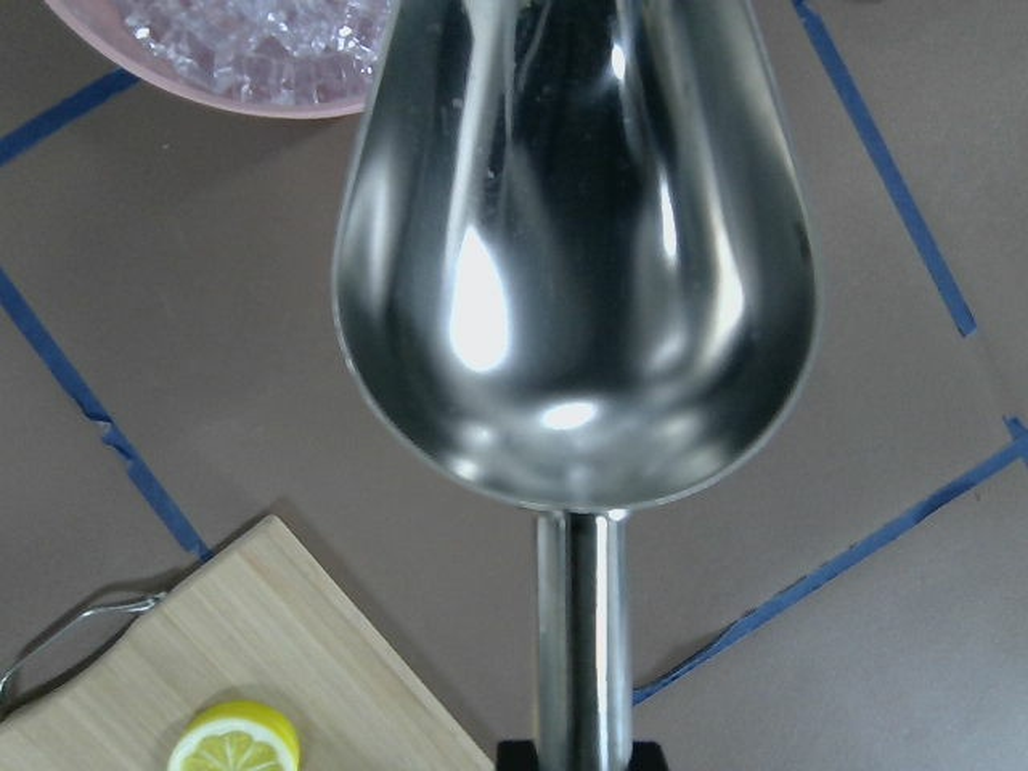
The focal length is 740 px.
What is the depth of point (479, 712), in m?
0.393
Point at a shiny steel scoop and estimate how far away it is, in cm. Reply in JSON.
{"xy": [575, 304], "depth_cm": 11.4}
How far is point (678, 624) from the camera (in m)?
0.399
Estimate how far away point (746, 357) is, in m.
0.121
